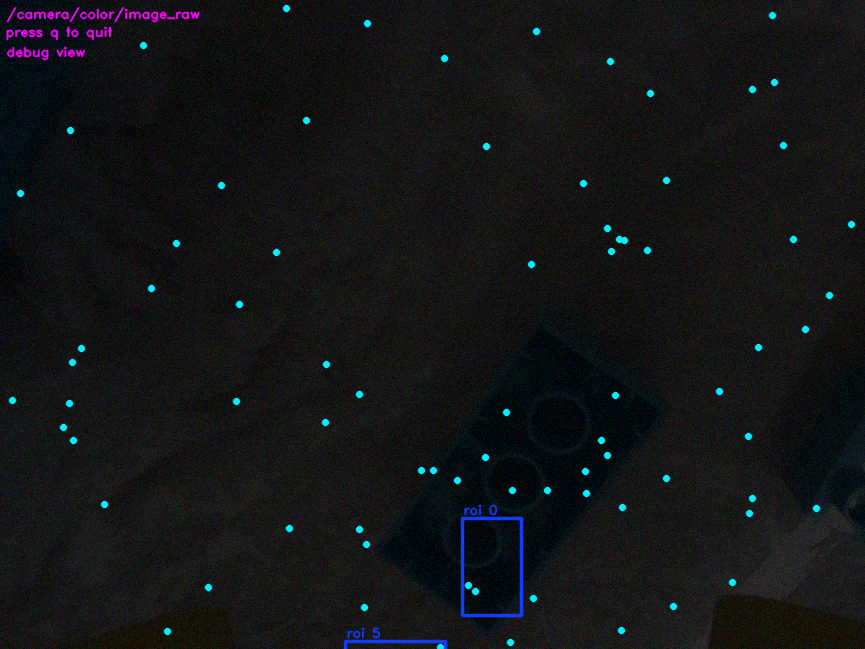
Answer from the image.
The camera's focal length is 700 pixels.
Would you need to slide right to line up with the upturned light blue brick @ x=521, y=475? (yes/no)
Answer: Yes.
